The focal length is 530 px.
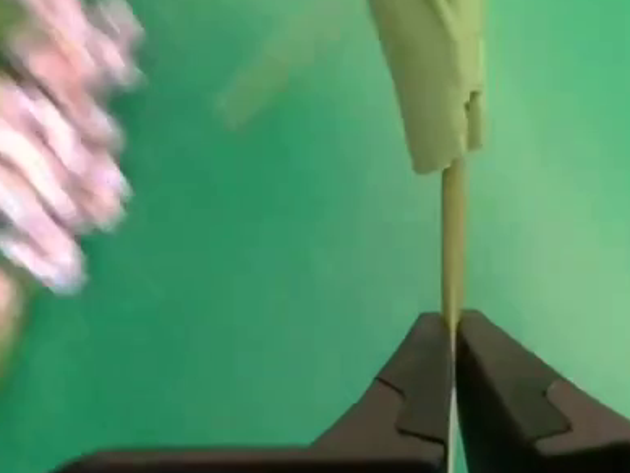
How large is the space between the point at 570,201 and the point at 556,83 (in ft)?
0.174

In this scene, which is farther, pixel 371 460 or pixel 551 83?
pixel 551 83

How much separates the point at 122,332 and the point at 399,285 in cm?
12.4

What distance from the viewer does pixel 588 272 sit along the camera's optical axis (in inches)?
7.11

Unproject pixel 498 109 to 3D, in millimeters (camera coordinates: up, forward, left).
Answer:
(53, 212, -77)

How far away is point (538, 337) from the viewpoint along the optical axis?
0.591 feet

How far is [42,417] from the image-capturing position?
0.787ft

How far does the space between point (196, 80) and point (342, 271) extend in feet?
0.419

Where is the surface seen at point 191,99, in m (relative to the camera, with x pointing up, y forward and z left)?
(0.067, 0.268, 0.059)

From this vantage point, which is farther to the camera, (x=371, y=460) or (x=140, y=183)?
(x=140, y=183)

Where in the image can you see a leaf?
(431, 60)

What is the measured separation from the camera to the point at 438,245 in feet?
0.667

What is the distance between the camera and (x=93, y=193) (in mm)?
258

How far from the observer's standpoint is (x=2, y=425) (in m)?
0.245

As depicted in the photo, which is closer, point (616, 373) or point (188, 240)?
point (616, 373)

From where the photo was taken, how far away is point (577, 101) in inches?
7.95

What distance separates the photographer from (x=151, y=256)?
0.247 metres

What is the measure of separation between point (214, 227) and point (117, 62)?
107mm
